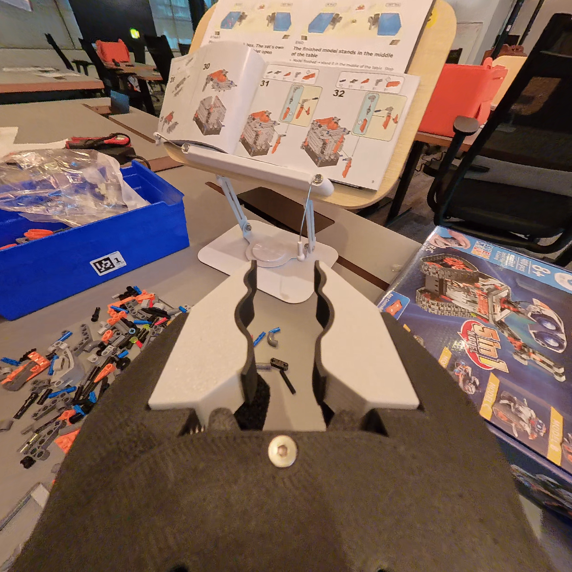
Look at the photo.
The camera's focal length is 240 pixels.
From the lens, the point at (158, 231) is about 395 millimetres away.
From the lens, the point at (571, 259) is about 1321 millimetres away.
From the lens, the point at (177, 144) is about 340 millimetres away.
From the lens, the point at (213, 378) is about 68 millimetres away.
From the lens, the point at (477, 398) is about 215 millimetres away.
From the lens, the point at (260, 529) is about 40 millimetres away.
